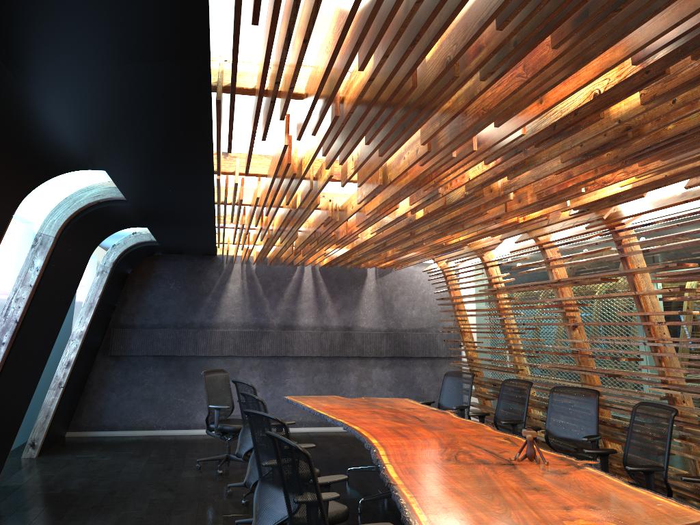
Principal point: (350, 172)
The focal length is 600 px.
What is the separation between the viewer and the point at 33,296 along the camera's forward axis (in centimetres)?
593

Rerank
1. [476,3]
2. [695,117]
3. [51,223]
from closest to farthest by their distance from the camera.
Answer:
[476,3]
[695,117]
[51,223]

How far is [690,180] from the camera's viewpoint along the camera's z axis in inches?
178

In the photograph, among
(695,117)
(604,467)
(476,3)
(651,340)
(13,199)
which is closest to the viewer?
(476,3)

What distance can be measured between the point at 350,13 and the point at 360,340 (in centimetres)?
982

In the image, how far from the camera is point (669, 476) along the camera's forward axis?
5631 millimetres

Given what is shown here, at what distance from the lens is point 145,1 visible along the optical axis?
2372mm

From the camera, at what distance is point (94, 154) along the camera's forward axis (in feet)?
14.7

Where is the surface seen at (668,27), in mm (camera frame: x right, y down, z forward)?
(1191, -542, 2244)

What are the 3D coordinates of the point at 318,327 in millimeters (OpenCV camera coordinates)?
(-592, 2880, 11175)

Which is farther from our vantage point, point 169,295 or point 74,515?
point 169,295

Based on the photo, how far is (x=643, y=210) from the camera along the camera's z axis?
5103 millimetres

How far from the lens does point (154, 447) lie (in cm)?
916

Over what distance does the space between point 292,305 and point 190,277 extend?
6.38 feet

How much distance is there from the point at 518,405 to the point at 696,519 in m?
3.95

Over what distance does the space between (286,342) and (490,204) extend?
6.54m

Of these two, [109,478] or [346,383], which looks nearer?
[109,478]

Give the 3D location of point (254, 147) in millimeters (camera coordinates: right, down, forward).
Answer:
(-961, -254, 6040)

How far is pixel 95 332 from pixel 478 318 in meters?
6.87

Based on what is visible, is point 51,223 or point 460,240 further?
point 460,240

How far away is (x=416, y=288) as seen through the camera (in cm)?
1174

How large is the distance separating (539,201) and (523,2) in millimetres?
3512

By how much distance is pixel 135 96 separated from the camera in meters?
3.34
